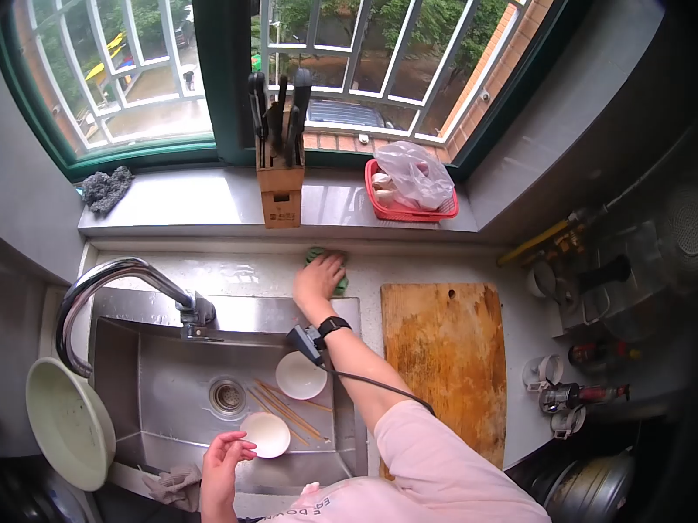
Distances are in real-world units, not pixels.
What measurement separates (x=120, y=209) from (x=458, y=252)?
831mm

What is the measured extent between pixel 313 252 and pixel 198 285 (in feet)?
0.870

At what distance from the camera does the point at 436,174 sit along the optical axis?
1.327ft

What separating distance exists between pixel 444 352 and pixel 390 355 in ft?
0.411

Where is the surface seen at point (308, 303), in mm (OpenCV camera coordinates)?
(-69, 73, 459)

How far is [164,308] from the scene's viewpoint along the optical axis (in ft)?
1.574

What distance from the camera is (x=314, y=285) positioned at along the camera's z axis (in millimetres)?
486

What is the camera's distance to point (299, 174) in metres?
0.368

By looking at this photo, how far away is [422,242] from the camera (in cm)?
60.7

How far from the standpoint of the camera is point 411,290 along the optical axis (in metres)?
0.576

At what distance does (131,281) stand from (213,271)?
0.216m

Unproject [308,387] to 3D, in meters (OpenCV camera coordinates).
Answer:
(-0.103, 0.337, 0.655)

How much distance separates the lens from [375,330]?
566mm

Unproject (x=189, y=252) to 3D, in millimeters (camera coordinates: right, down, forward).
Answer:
(-363, -17, 536)

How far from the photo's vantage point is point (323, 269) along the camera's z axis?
1.743 ft

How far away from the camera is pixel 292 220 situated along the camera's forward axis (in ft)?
1.577
